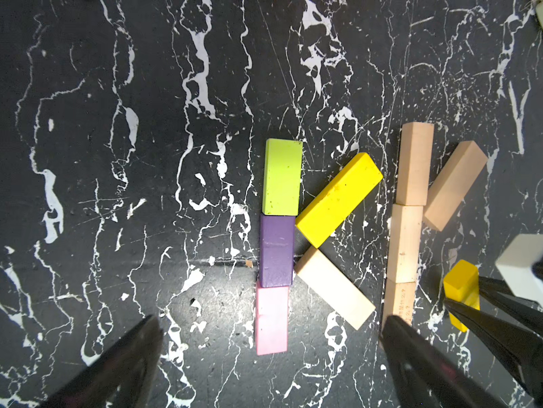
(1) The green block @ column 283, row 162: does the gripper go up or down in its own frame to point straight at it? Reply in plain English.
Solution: In the gripper's frame, pointing straight at the green block @ column 283, row 162 requires the gripper to move up.
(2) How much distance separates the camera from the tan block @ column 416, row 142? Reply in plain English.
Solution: Estimated at 22.0 cm.
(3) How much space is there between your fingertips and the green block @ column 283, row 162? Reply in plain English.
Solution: My estimate: 12.6 cm.
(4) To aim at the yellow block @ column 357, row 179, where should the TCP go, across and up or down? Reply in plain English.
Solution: Translate 7.6 cm to the right and 0.9 cm up.
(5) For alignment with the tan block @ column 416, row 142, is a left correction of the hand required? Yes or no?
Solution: No.
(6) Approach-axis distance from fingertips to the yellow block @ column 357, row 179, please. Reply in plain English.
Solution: Approx. 13.3 cm.
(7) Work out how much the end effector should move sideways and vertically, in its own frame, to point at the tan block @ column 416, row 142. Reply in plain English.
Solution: The in-plane displacement from the gripper axis to the tan block @ column 416, row 142 amounts to 13.7 cm to the right and 3.5 cm up.
